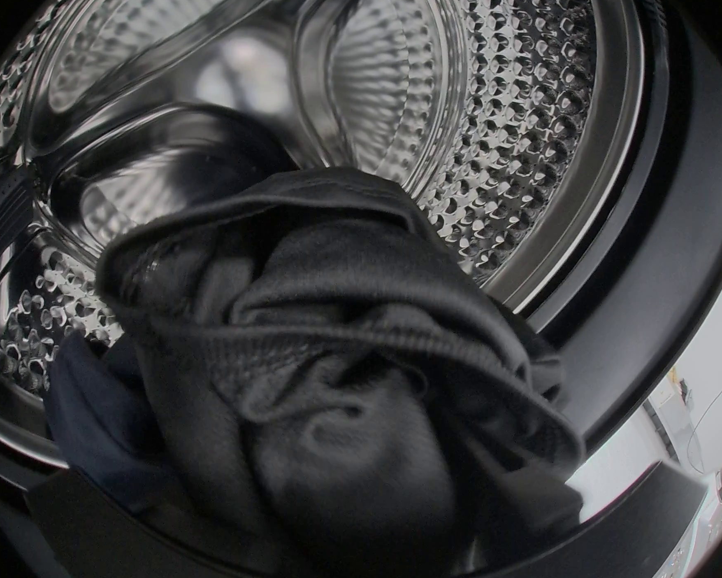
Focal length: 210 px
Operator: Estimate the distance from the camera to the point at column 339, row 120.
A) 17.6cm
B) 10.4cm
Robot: A
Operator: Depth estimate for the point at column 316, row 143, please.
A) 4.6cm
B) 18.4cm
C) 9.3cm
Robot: B
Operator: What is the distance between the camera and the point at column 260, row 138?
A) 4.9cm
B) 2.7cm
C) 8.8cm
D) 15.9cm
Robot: D
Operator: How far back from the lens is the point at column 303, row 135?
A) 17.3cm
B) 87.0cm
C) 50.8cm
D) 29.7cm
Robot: A
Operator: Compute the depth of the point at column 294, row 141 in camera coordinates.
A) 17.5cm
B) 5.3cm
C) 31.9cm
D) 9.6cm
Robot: A
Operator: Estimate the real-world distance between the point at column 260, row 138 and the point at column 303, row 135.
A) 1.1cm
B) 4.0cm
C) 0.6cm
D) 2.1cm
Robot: B
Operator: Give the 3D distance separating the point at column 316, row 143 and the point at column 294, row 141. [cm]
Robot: 2.1cm
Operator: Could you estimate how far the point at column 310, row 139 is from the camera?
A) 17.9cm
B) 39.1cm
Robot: A
